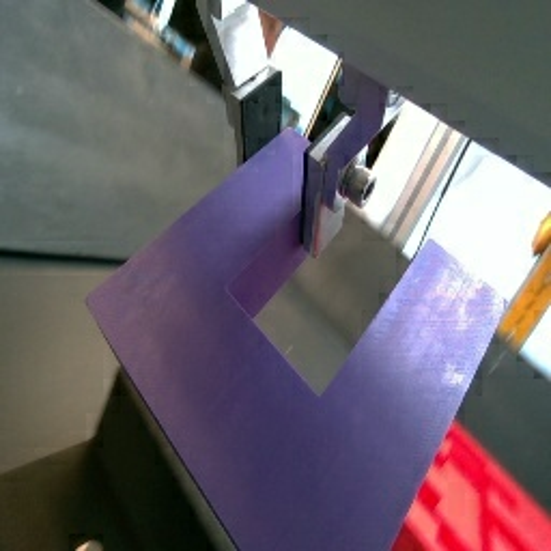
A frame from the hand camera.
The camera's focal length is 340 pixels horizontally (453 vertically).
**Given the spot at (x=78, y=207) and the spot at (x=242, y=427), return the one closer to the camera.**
spot at (x=242, y=427)

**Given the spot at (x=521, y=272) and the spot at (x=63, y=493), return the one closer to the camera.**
spot at (x=63, y=493)

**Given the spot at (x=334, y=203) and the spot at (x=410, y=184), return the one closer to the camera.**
spot at (x=334, y=203)

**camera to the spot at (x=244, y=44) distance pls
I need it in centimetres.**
16.7

